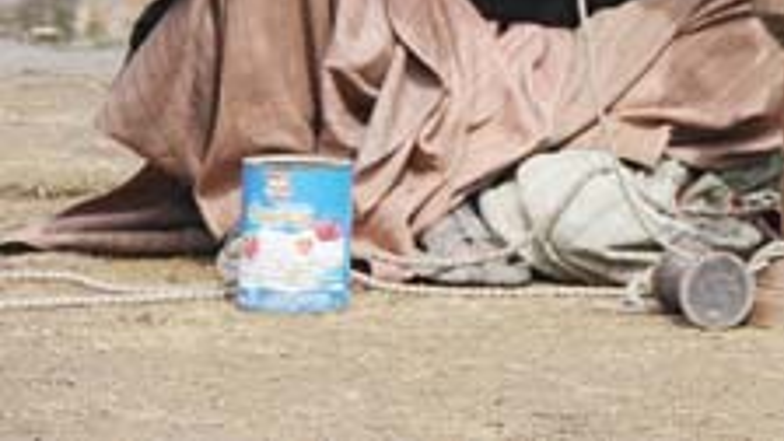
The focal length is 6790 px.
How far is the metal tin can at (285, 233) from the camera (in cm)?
968.5
